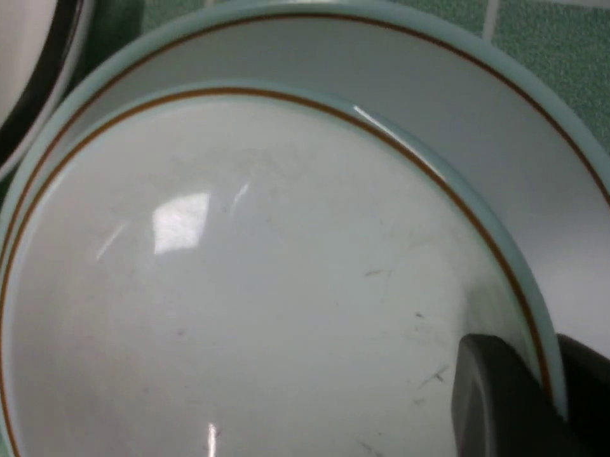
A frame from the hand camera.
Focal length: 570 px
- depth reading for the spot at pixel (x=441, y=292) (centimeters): 14.9
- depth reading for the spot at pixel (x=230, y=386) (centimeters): 16.9
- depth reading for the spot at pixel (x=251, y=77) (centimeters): 15.4
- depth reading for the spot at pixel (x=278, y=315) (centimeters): 16.4
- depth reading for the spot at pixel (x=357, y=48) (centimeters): 15.0
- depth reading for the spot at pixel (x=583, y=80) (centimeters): 15.3
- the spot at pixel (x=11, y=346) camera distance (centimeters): 16.4
